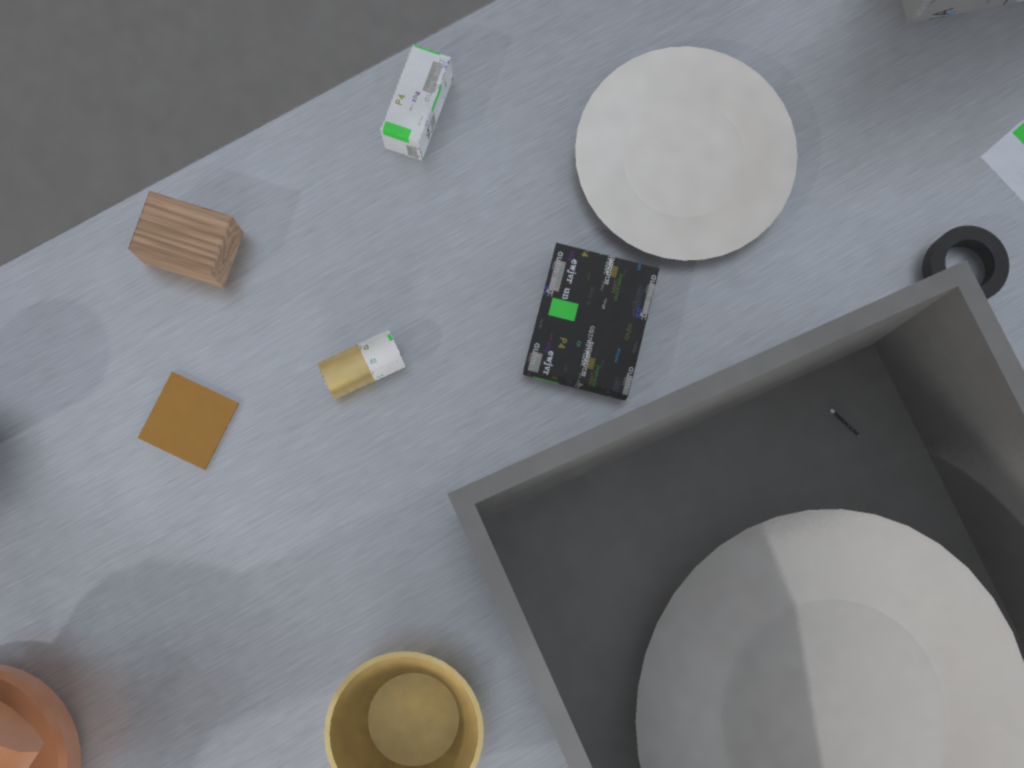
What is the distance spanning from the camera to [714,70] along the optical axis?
905 mm

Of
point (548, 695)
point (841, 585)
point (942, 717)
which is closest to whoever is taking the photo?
point (548, 695)

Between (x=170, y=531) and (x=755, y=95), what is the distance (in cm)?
47.2

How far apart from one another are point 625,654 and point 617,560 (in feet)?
0.19

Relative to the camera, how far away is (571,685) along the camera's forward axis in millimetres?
853

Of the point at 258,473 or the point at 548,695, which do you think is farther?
the point at 258,473

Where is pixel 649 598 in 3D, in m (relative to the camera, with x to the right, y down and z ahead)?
(0.086, 0.135, 0.862)

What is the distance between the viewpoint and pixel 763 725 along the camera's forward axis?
2.608ft

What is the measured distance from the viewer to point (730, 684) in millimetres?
814

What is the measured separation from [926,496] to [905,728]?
7.02 inches

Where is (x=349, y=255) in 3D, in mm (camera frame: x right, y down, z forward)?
(-106, -84, 897)

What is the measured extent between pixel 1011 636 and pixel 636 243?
33.2 cm

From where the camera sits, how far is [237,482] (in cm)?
87.4

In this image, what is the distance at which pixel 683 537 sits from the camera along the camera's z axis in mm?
868

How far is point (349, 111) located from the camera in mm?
912

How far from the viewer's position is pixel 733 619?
0.82 meters

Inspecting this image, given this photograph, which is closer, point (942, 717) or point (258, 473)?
point (942, 717)
